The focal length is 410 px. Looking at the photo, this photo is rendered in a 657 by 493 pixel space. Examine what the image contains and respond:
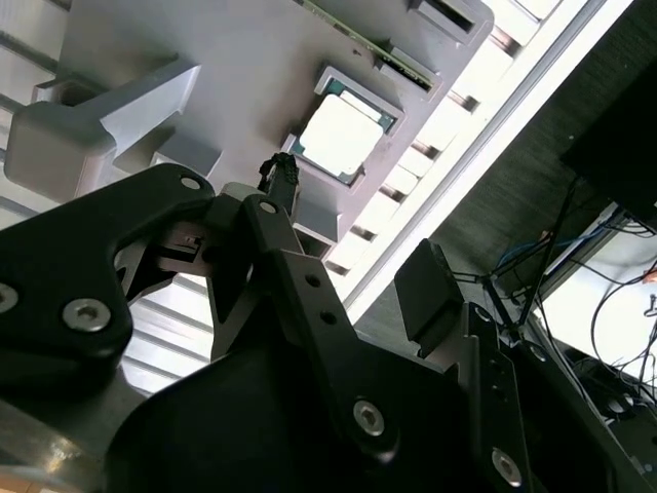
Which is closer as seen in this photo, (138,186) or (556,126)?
(138,186)

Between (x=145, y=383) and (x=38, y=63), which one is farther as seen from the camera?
(x=145, y=383)

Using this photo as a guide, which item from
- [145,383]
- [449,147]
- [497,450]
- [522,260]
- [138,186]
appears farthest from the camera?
[522,260]

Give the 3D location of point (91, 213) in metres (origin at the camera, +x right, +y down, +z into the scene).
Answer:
(-0.048, -0.006, 0.083)

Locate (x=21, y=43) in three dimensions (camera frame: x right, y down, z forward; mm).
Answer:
(-189, -123, 249)

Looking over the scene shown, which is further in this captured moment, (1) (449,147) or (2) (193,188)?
(1) (449,147)

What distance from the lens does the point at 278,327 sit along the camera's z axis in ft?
0.280

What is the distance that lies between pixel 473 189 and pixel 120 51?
1128mm

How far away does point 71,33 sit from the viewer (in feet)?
0.792

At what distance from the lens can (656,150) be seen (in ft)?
3.057

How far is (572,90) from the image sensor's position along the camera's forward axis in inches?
41.72

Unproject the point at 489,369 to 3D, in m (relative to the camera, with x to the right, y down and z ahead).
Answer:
(0.037, 0.029, 0.093)

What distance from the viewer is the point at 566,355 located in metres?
1.526

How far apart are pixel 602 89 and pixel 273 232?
127.0 cm

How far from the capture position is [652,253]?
117.6cm

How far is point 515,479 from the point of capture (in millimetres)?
67

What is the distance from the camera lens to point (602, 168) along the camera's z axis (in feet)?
3.399

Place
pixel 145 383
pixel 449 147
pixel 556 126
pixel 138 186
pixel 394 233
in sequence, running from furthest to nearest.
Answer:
1. pixel 556 126
2. pixel 145 383
3. pixel 394 233
4. pixel 449 147
5. pixel 138 186

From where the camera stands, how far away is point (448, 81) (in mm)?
254

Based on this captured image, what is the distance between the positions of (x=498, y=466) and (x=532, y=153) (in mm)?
1259

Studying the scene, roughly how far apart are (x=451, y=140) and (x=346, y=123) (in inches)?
3.14

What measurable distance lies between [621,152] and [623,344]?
75.9 cm

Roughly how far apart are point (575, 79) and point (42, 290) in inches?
50.21
